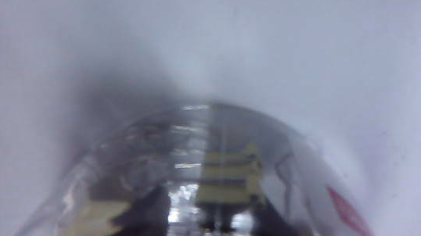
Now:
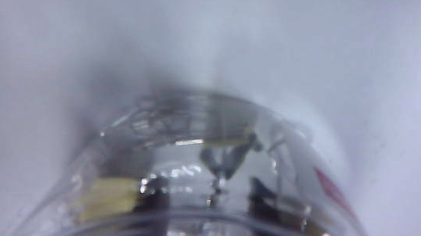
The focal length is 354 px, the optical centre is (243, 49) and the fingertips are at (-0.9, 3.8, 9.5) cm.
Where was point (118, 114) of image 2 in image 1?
[112, 129]
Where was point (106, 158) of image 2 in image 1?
[98, 177]
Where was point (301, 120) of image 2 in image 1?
[311, 131]
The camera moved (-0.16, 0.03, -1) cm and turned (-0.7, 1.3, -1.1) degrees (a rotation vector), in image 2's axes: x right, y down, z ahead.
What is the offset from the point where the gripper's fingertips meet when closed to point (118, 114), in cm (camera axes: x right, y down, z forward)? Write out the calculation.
Same point in image 1: (112, 129)
Lens distortion: small
Corrected for the turn = (112, 129) rotated by (0.7, -1.3, 1.1) degrees = (102, 123)
Parallax in x = 102 - 118 = -16 px
Pixels from centre = 102 - 243 = -141 px
Depth = (focal length × move right - pixels from centre × move ahead) / parallax = (354 × (-0.16) - (-141) × (-1)) / (-16) = (-56.64 - 141) / (-16) = -197.64 / (-16) = 12.4 cm
Right of the camera = (x - centre x) × depth / focal length = (118 - 243) × 12.4 / 354 = -4.4 cm
Down from the camera = (y - centre y) × depth / focal length = (114 - 49) × 12.4 / 354 = 2.3 cm
Offset = (right, down, depth) - fingertips = (-4.4, 2.3, 12.4) - (-0.9, 3.8, 9.5) = (-3.5, -1.5, 2.9) cm
If I closed now, would that point be between the fingertips? no
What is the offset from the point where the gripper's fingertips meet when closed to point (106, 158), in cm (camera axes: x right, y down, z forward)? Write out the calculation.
Same point in image 1: (98, 177)
Lens distortion: small
Corrected for the turn = (98, 177) rotated by (0.7, -1.3, 1.1) degrees = (87, 170)
Parallax in x = 87 - 106 = -19 px
Pixels from centre = 87 - 243 = -156 px
Depth = (focal length × move right - pixels from centre × move ahead) / parallax = (354 × (-0.16) - (-156) × (-1)) / (-19) = (-56.64 - 156) / (-19) = -212.64 / (-19) = 11.2 cm
Right of the camera = (x - centre x) × depth / focal length = (106 - 243) × 11.2 / 354 = -4.3 cm
Down from the camera = (y - centre y) × depth / focal length = (158 - 49) × 11.2 / 354 = 3.4 cm
Offset = (right, down, depth) - fingertips = (-4.3, 3.4, 11.2) - (-0.9, 3.8, 9.5) = (-3.4, -0.4, 1.7) cm
If I closed now, would that point be between the fingertips? no
